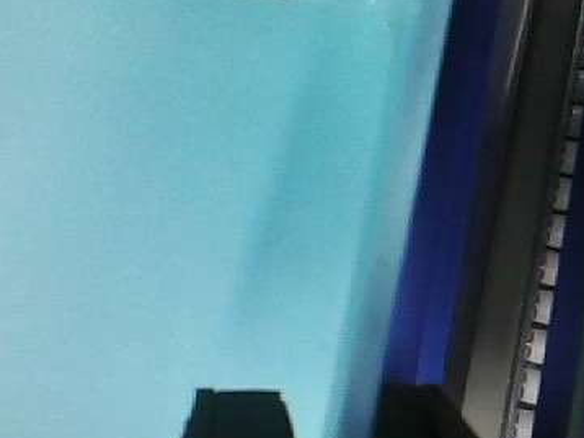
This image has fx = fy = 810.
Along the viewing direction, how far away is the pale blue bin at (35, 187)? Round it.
8in
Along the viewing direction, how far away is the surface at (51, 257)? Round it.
8in
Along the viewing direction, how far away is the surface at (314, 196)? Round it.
8in
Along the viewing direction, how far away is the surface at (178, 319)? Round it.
8in
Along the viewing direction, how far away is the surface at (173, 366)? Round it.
8in
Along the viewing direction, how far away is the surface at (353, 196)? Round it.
8in
